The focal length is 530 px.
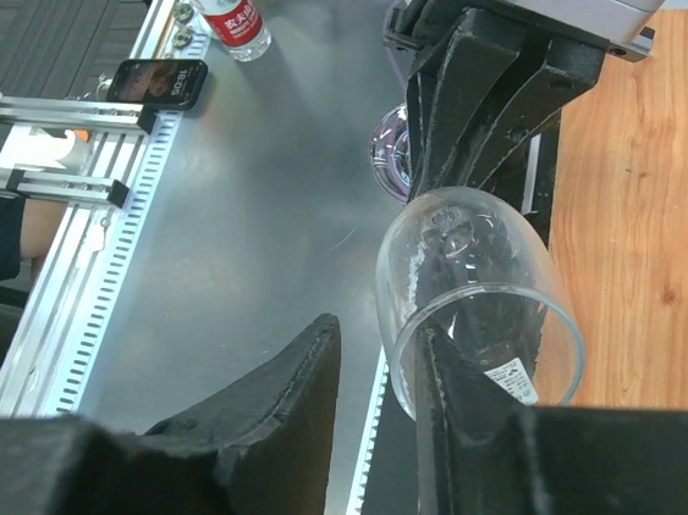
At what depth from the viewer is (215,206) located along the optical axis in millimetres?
663

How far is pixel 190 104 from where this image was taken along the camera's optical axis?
722 mm

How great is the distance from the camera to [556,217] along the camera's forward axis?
1.737 ft

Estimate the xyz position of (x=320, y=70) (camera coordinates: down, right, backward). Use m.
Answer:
(-0.244, -0.028, -0.689)

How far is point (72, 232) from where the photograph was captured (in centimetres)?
72.0

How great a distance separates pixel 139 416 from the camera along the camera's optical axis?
59.7 centimetres

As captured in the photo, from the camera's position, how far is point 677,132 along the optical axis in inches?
20.49

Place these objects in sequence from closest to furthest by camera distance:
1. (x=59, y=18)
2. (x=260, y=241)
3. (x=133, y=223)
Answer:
(x=260, y=241) < (x=133, y=223) < (x=59, y=18)

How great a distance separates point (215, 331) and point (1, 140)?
0.499 meters

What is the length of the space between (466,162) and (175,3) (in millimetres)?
750

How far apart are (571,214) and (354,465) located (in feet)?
1.099

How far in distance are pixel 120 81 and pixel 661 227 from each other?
72.7 cm

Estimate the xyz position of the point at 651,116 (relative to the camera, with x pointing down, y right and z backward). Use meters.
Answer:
(-0.152, 0.331, -0.534)

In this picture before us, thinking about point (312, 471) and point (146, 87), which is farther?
point (146, 87)

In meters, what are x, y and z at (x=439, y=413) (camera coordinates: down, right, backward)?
(0.024, 0.015, -0.080)

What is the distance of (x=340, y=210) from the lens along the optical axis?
0.609m

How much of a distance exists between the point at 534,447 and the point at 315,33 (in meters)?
0.751

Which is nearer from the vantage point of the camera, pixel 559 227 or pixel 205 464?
pixel 205 464

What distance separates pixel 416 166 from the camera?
26.0 cm

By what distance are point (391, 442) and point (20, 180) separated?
61.1cm

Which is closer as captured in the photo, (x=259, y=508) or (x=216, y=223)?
(x=259, y=508)

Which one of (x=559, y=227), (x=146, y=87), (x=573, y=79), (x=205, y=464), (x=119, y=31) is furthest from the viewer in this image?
(x=119, y=31)

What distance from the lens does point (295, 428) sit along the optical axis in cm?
8.9
